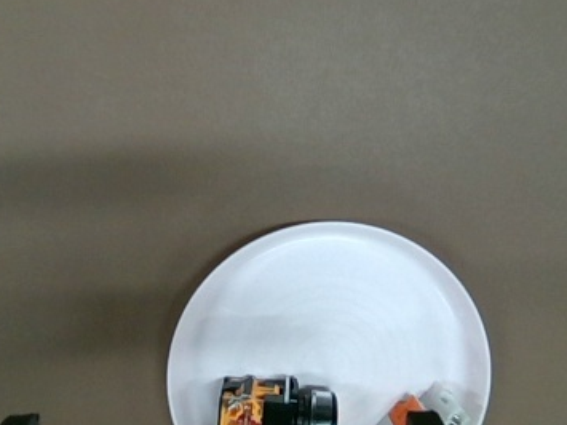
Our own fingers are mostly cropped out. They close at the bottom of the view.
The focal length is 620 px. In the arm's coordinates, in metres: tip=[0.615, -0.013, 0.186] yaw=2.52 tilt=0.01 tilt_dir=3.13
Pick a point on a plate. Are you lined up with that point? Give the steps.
Plate: pixel (344, 307)
Going straight down, the gripper lands at: (239, 268)
Gap right in the image ~ 0.060 m
Gap up in the image ~ -0.026 m
Image right, in the arm's axes = (cos(yaw), sin(yaw)) = (cos(2.52), sin(2.52)) = (-0.813, 0.582)
Image up, in the arm's axes = (-sin(yaw), cos(yaw)) = (-0.582, -0.813)
Move = gap right * image right + gap up * image up = 0.060 * (-0.813, 0.582) + (-0.026) * (-0.582, -0.813) = (-0.034, 0.056) m
Target = tip + move = (0.615, -0.013) + (-0.034, 0.056) = (0.581, 0.043) m
Distance to move = sqrt((-0.034)**2 + 0.056**2) = 0.066 m
Lined up (within 0.02 m)? 0.066 >= 0.02, so no
